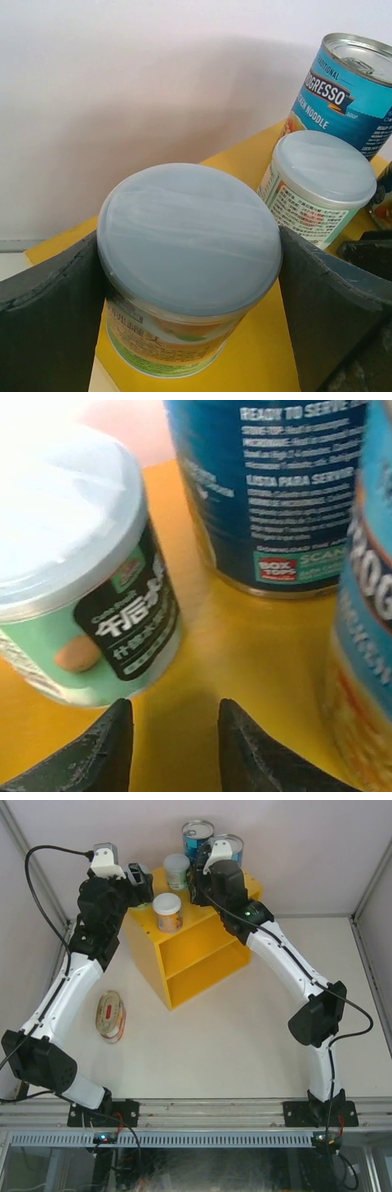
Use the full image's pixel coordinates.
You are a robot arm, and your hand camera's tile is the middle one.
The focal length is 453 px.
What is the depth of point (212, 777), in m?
0.146
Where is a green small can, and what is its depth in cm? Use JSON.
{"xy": [48, 563], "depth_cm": 10.8}
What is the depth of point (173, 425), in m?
0.134
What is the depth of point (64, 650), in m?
0.128
